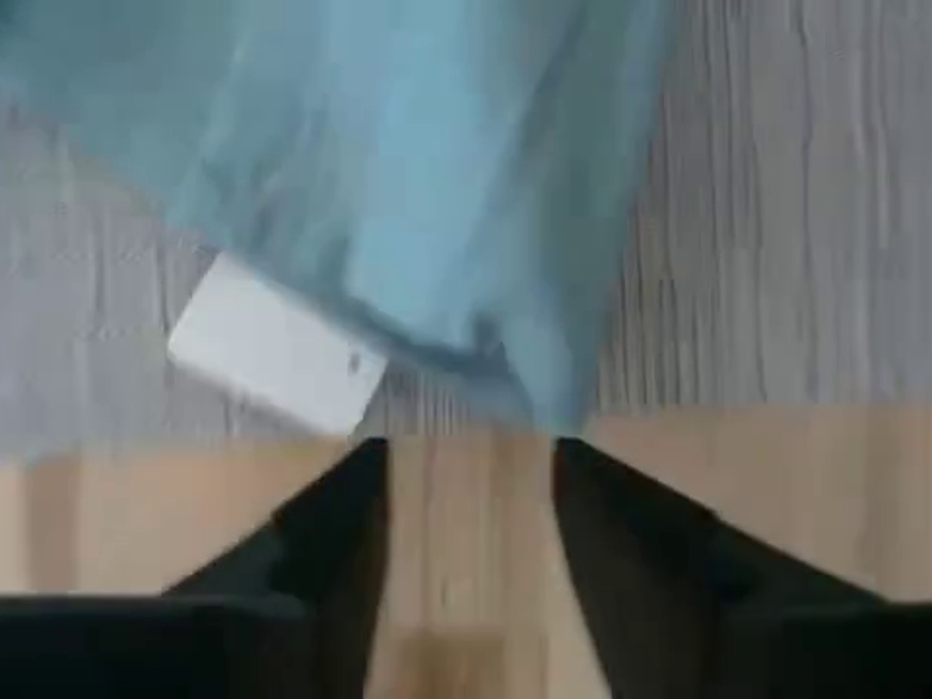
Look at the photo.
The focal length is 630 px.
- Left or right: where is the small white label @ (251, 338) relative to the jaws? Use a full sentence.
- Compared with the jaws, the small white label @ (251, 338) is off to the left.
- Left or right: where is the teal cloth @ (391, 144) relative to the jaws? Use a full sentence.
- Compared with the jaws, the teal cloth @ (391, 144) is off to the left.
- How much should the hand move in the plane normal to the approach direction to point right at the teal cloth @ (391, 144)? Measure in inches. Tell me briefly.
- Go 1 inch left and 2 inches up.
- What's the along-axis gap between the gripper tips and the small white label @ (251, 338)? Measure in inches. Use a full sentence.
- The fingertips would draw level with the small white label @ (251, 338) after a forward move of 2 inches.
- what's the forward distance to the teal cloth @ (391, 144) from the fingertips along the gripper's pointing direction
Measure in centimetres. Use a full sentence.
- Moving straight along its axis, the tool tip reaches the level of the teal cloth @ (391, 144) after 7 centimetres.
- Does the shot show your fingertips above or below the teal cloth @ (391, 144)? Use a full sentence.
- The fingertips appear below the teal cloth @ (391, 144) in the shot.
